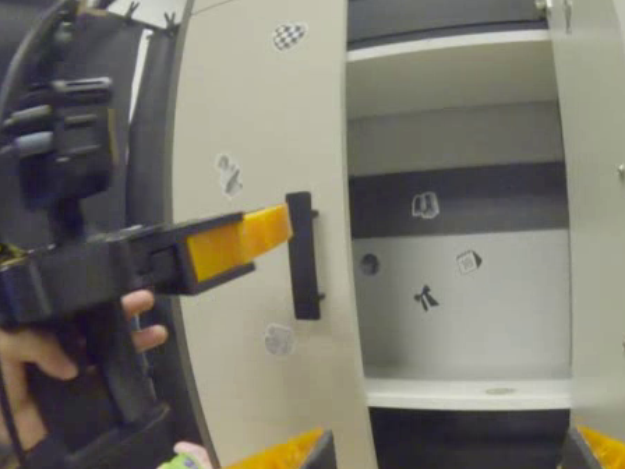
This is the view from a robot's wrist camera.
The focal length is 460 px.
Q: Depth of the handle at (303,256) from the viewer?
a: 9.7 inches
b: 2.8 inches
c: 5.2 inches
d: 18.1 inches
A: d
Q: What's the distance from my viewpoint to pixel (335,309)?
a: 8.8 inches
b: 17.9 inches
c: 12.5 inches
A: b
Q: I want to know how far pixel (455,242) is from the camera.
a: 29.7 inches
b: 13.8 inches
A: a
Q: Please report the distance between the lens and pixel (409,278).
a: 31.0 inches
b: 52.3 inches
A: a
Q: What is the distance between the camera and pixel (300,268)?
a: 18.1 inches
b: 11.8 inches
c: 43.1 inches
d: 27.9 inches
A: a
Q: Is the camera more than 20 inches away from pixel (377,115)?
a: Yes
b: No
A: a
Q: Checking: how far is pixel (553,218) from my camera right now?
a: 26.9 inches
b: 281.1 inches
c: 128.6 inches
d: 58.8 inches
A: a
